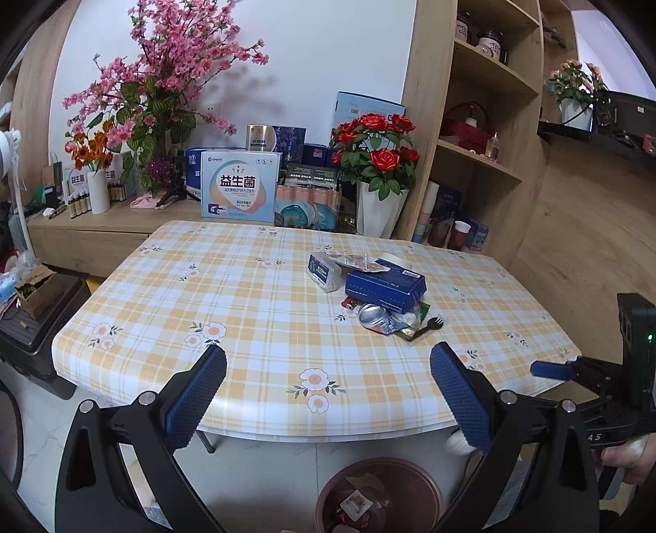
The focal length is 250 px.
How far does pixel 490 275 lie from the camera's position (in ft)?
2.316

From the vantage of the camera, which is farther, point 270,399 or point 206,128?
point 206,128

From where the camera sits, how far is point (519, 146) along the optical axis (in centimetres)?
67.2

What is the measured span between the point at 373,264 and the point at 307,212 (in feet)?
1.057

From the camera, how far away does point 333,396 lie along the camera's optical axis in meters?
0.300

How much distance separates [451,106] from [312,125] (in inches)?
24.60

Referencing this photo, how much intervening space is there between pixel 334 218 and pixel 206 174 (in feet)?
1.493

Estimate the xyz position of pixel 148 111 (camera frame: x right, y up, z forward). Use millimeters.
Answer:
(-661, 597, 615)

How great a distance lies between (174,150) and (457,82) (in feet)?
4.171

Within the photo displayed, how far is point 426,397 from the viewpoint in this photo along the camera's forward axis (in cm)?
31.0

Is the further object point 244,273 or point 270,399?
point 244,273

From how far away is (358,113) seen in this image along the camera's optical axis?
2.711 feet

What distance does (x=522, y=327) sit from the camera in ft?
1.578

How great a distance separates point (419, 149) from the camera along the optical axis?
712 millimetres

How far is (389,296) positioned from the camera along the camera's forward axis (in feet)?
1.336

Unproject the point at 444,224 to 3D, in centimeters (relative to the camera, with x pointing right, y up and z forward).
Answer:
(44.4, 18.0, 86.3)

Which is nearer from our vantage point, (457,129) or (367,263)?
(367,263)

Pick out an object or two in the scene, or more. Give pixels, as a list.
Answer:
- small clear tub [323,276]
- bin [328,495]
